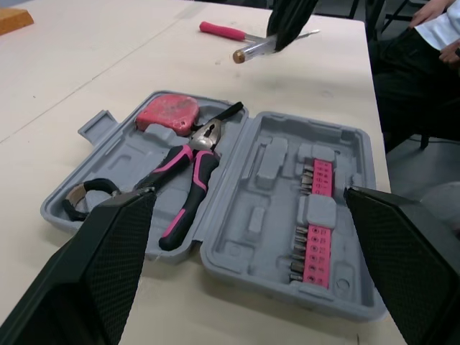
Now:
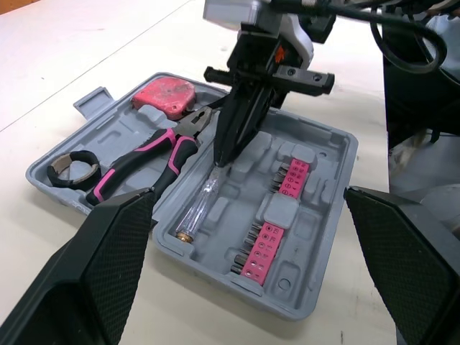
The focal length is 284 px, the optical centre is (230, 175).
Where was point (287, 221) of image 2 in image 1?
[331, 220]
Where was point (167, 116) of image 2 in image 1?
[177, 132]
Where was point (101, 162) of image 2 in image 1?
[121, 188]
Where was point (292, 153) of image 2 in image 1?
[312, 154]
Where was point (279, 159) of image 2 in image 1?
[300, 162]
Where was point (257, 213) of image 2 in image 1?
[298, 217]
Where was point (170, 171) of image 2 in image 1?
[198, 187]
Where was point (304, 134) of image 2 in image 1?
[315, 135]
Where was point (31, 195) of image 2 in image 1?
[46, 235]
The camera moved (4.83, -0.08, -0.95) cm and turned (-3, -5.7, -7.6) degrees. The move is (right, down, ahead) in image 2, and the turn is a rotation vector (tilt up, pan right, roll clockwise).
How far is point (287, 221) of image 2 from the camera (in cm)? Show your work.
In image 1: (331, 220)
Lens distortion: small
Corrected for the turn = (331, 220) rotated by (3, 5.7, 7.6) degrees = (357, 222)
Disparity in x = 357 - 287 = 70 px
Pixels from centre = 357 - 230 = 127 px
Depth = (focal length × move right - pixels from centre × move ahead) / disparity = (284 × 4.83 - 127 × (-0.95)) / 70 = (1371.72 - (-120.65)) / 70 = 1492.37 / 70 = 21.3 cm
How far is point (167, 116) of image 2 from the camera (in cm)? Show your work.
In image 1: (177, 132)
Lens distortion: small
Corrected for the turn = (177, 132) rotated by (3, 5.7, 7.6) degrees = (212, 113)
Disparity in x = 212 - 167 = 45 px
Pixels from centre = 212 - 230 = -18 px
Depth = (focal length × move right - pixels from centre × move ahead) / disparity = (284 × 4.83 - (-18) × (-0.95)) / 45 = (1371.72 - 17.1) / 45 = 1354.62 / 45 = 30.1 cm
